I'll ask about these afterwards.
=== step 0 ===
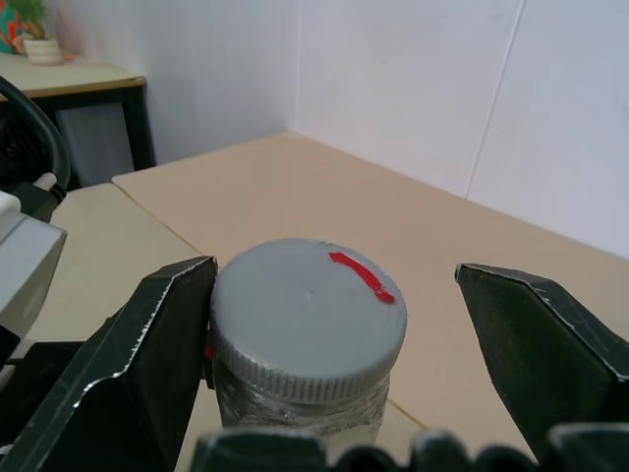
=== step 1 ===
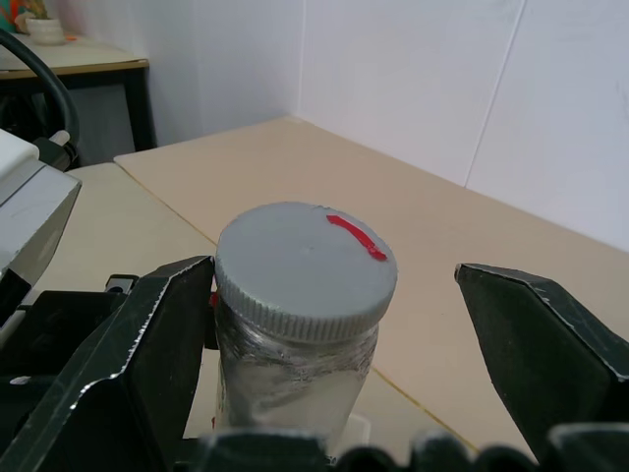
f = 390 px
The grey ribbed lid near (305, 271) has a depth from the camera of 8 cm.
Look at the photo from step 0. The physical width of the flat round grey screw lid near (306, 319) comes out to 4 cm.
